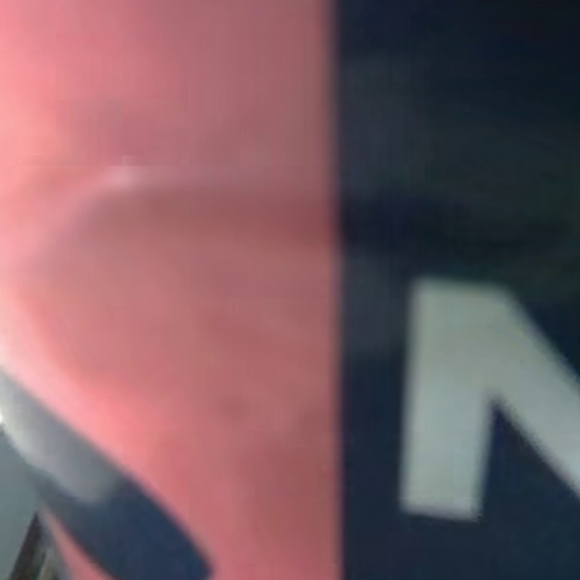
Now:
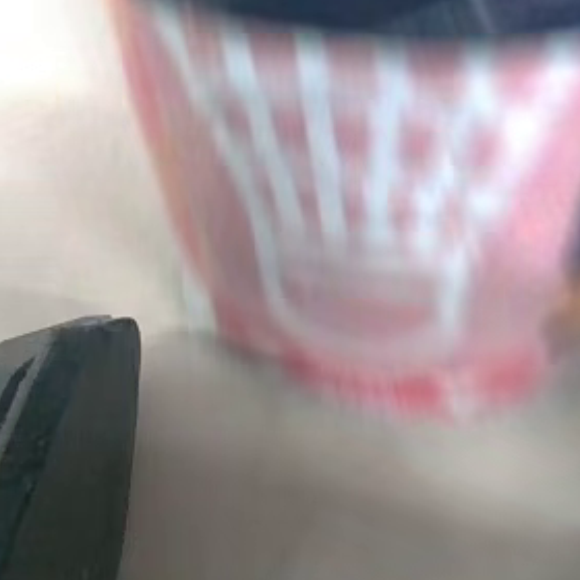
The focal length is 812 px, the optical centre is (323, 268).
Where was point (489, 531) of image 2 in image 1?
out of view
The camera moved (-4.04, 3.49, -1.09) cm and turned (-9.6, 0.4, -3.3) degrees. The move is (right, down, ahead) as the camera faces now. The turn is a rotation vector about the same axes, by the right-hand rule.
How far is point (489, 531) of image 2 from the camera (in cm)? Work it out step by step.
Same point in image 1: out of view, so can't triangulate
Depth by eye ≈ 9.0 cm
